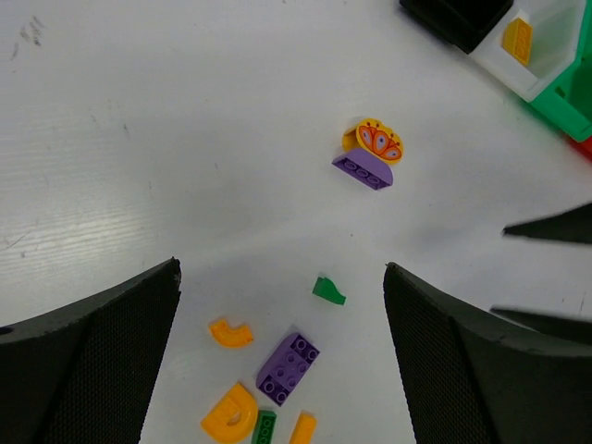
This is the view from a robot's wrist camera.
If the image is given a quarter turn clockwise, would the purple brick at 363,166 end up below or above the small green brick at 265,420?
below
If the photo is cropped starting at the upper edge, would the small green brick at 265,420 be removed before the purple brick at 363,166?
no
Looking from the bottom of the picture upward, is the purple brick at 363,166 seen earlier than the small green brick at 265,420?
no
